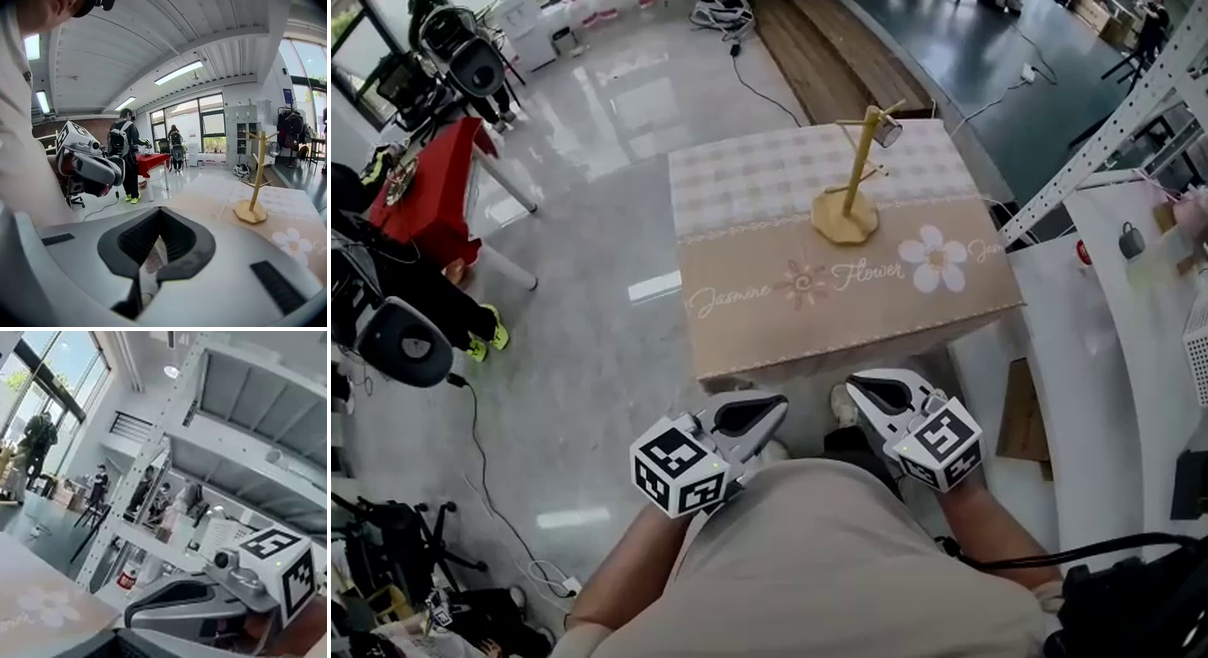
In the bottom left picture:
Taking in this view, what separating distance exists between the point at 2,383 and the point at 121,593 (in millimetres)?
4380

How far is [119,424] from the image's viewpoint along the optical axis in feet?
21.76

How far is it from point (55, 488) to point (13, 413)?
2079mm

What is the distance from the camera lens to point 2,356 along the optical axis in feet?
9.42

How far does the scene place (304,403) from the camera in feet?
3.25

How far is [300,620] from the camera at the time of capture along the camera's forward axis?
0.738 ft

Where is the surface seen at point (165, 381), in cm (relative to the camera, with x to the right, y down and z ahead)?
(12.1, -344.9, 682.1)

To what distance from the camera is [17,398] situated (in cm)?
385.1

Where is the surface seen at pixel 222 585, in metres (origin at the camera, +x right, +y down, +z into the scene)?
(0.064, 0.093, 0.229)

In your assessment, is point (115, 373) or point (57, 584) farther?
point (115, 373)

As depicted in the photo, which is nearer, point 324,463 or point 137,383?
point 324,463

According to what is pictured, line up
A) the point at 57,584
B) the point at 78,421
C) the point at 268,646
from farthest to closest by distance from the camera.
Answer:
the point at 78,421 > the point at 57,584 > the point at 268,646

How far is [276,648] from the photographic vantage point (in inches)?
8.64

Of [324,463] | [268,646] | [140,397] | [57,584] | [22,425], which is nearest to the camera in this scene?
[268,646]

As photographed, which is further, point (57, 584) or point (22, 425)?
point (22, 425)

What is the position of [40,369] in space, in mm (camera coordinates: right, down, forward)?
(-2437, -2672, 4080)

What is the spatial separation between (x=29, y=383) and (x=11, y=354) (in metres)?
0.74

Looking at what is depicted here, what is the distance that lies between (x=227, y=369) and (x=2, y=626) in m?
1.25

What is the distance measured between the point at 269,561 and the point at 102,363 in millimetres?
7325

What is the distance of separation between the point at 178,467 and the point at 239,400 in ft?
1.65

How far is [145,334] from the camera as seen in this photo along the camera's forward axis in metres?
5.44

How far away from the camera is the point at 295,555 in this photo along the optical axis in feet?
0.66

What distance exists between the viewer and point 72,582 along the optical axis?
2.332 feet
